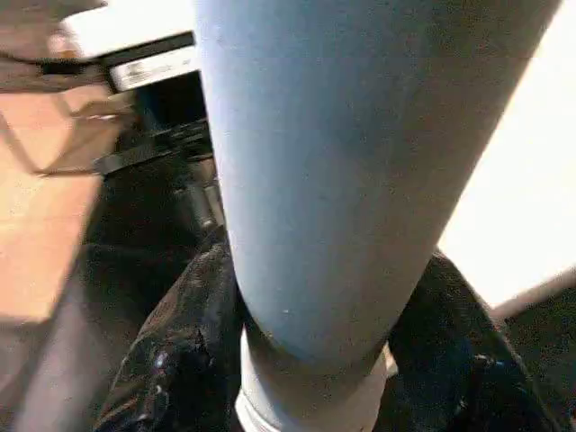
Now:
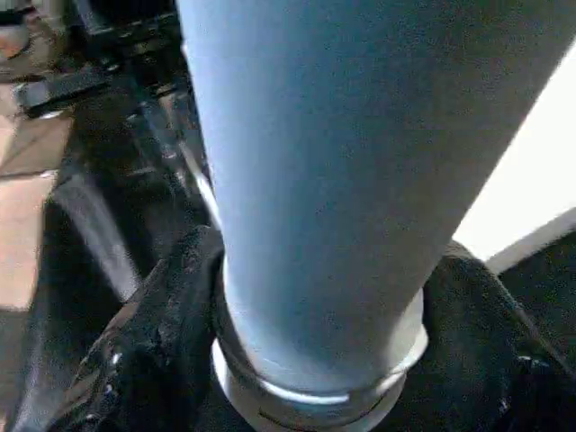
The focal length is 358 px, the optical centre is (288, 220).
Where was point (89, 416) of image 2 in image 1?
on the gripper
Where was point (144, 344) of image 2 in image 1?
on the gripper
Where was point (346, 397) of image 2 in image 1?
out of view
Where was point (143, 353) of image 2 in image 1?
on the gripper
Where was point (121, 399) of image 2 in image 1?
on the gripper
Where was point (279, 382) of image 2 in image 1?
out of view
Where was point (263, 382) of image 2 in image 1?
out of view
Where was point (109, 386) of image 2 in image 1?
on the gripper
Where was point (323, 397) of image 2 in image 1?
out of view
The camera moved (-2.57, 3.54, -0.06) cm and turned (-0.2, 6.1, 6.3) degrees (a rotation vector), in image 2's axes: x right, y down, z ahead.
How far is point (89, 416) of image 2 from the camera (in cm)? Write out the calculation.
Same point in image 1: it moves with the camera, so can't triangulate
Depth ≈ 5.3 cm
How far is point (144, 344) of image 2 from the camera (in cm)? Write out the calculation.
Same point in image 1: it moves with the camera, so can't triangulate
Depth ≈ 6.1 cm
